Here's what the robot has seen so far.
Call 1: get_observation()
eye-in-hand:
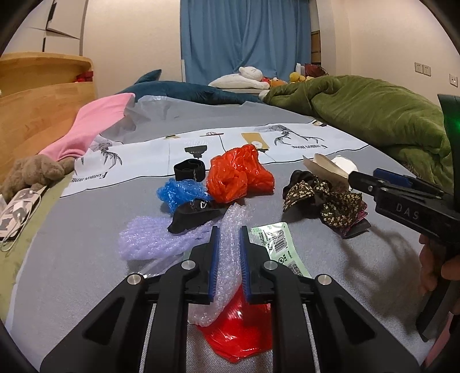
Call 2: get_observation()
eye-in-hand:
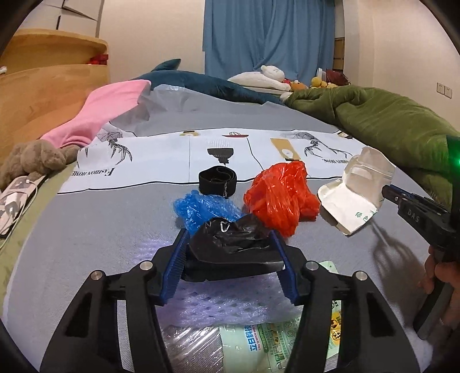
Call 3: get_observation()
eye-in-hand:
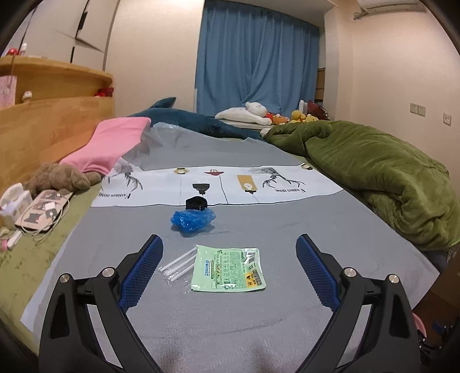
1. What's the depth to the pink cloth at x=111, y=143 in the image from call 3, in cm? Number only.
73.5
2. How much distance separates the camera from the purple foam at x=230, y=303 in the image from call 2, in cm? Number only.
10.9
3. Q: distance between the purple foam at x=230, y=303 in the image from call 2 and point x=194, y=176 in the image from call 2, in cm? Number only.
21.9
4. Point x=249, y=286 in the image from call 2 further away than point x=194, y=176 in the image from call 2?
No
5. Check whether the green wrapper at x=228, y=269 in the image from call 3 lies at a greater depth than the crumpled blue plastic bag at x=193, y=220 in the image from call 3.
No
